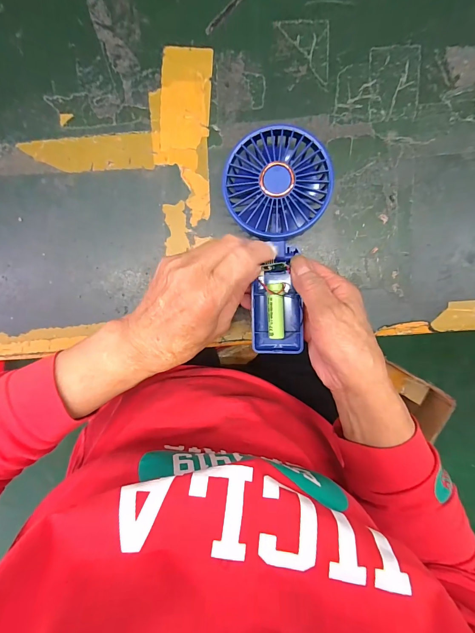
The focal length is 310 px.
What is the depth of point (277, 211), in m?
0.26
